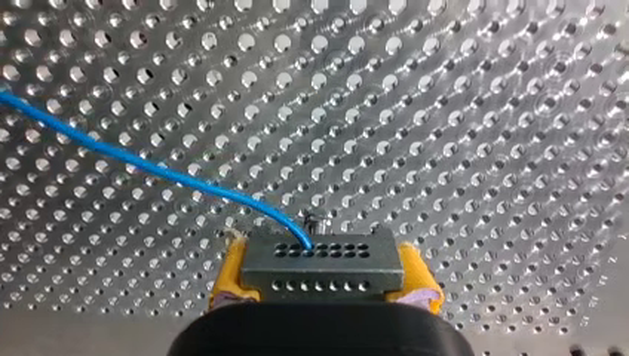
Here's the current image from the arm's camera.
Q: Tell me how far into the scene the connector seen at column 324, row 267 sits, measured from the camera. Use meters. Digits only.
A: 0.114
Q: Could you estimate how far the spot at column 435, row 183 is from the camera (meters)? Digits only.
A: 0.284
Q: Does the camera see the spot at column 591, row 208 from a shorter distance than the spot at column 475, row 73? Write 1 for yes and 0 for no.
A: 0
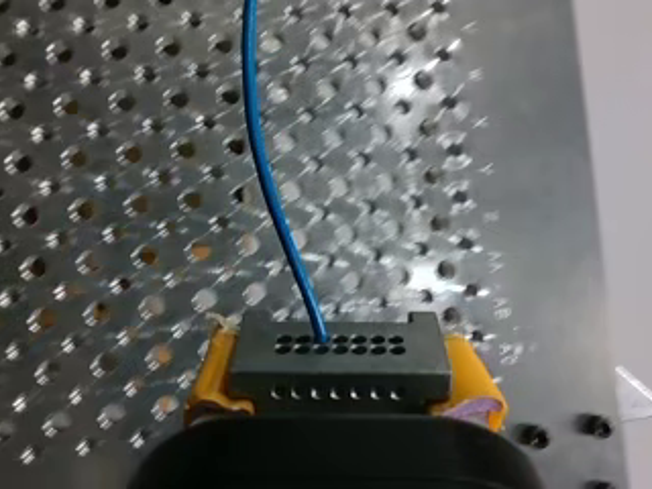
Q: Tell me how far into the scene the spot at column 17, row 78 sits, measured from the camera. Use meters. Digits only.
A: 0.233
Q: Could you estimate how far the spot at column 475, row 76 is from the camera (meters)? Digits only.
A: 0.261
